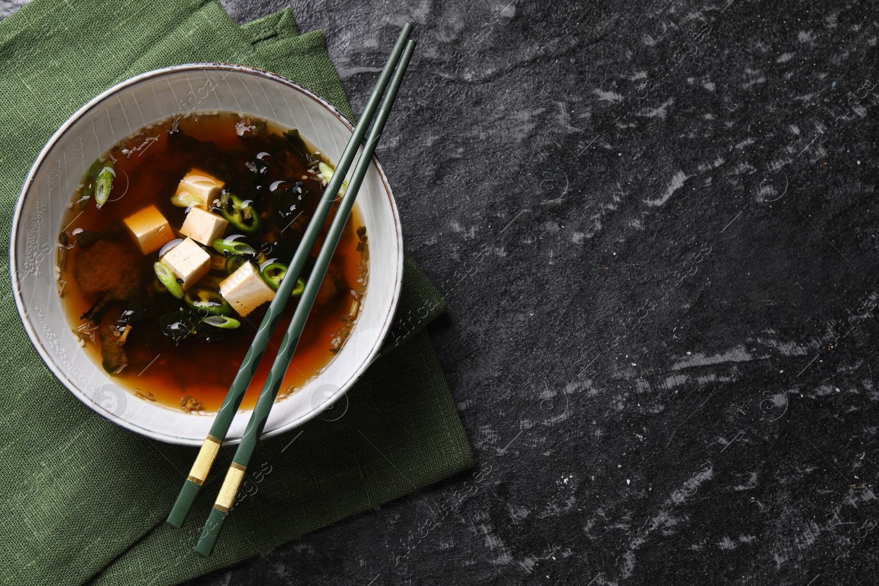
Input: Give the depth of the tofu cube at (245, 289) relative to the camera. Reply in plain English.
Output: Estimated at 345 mm.
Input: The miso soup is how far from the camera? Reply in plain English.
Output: Maybe 346 mm.
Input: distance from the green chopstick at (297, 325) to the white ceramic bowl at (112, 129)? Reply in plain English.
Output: approx 123 mm
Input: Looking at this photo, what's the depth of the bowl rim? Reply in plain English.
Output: Depth: 327 mm.
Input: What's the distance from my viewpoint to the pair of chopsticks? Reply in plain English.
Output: It's roughly 319 mm from the lens.
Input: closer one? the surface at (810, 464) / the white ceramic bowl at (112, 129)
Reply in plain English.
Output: The closer one is the white ceramic bowl at (112, 129).
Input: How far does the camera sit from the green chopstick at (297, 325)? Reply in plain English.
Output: Somewhere near 319 mm.
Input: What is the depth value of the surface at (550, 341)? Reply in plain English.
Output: Depth: 398 mm.
